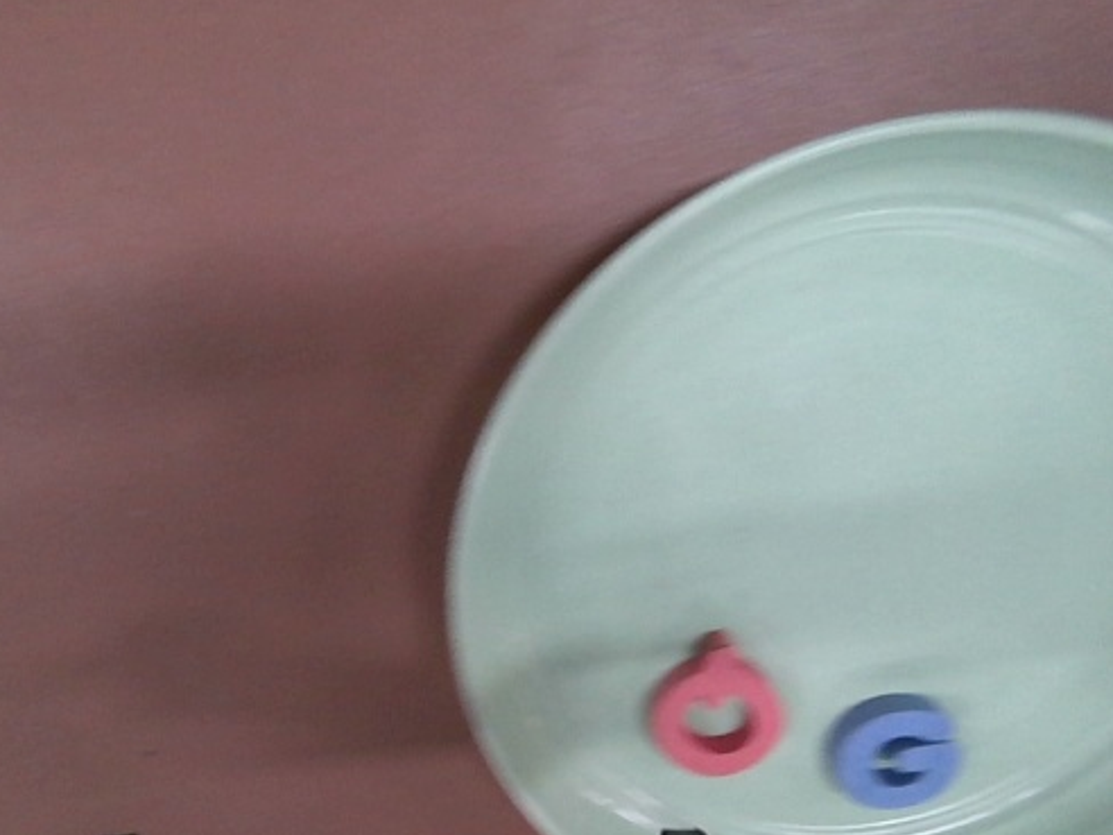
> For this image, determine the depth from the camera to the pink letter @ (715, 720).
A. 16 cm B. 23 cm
B
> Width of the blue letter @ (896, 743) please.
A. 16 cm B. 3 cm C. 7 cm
B
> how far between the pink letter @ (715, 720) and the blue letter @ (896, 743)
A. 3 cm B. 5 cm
B
